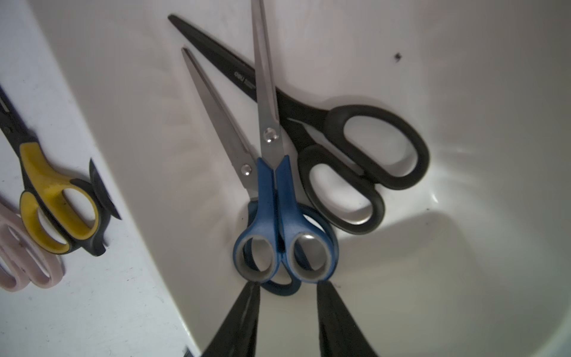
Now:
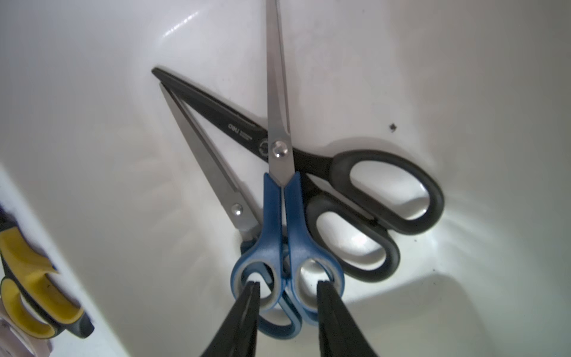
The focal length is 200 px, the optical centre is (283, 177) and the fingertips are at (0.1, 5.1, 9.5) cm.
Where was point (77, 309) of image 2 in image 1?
[90, 227]
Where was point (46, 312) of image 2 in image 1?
[63, 227]
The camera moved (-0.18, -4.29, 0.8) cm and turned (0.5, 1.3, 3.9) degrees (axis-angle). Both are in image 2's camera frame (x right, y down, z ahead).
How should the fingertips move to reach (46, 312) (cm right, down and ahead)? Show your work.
In image 1: (63, 227)
Lens distortion: small, but non-square pixels can throw off triangulation
Depth: about 14.8 cm
Right of the camera: about -17.6 cm
Down from the camera: about 9.3 cm
Offset = (right, down, depth) - fingertips = (-17.6, 9.3, 14.8) - (0.1, 5.1, 9.5) = (-17.7, 4.2, 5.3) cm
Would closing now pinch that exact spot? no
